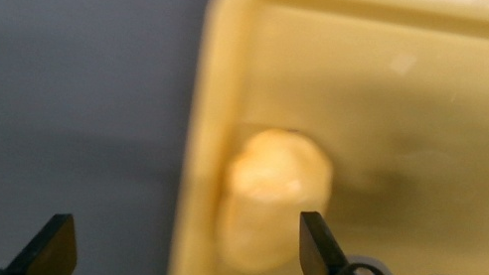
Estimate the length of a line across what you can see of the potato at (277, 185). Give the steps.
Real span ≈ 8.9 cm
Edges: (255, 272), (291, 132)
Span in the image = √((291 − 255)² + (272 − 132)²) = 145 px
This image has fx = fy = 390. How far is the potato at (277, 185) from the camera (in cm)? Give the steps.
Distance = focal length × real span ÷ span in the image = 390 × 8.9 ÷ 145 = 23.9 cm
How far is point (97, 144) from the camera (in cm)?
27.8
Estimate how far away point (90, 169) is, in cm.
28.3
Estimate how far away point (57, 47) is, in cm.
26.3
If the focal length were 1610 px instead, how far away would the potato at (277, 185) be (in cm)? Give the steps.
Distance = focal length × real span ÷ span in the image = 1610 × 8.9 ÷ 145 = 98.8 cm
